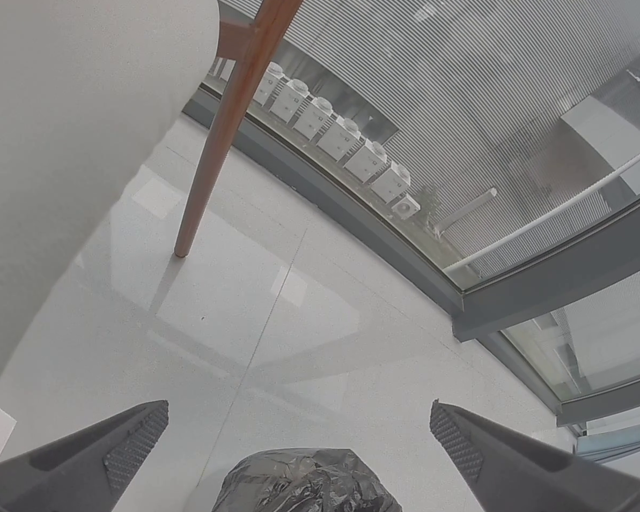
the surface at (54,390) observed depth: 25.8 centimeters
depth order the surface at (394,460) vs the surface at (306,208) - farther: The surface at (306,208)
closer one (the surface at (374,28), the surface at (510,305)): The surface at (374,28)
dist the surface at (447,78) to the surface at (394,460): 87.0 centimeters
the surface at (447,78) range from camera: 54.0 centimeters
